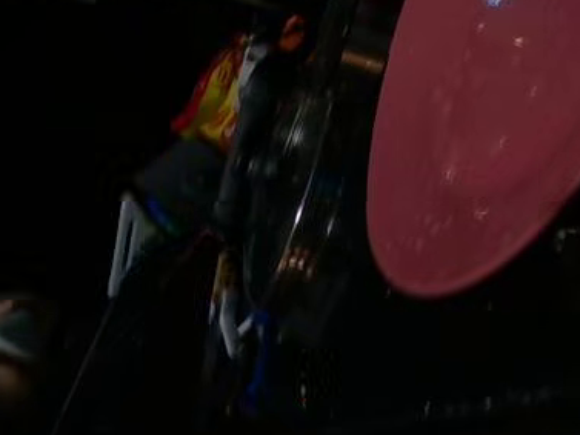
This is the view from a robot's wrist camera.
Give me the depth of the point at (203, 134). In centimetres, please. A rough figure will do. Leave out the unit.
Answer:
82
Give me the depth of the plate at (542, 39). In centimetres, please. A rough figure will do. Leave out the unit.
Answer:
20
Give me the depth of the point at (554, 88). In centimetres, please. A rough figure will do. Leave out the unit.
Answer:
18
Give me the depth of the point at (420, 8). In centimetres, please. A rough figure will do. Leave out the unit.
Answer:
29
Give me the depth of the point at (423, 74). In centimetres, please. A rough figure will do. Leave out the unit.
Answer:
27
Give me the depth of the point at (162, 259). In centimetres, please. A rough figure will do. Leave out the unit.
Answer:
9
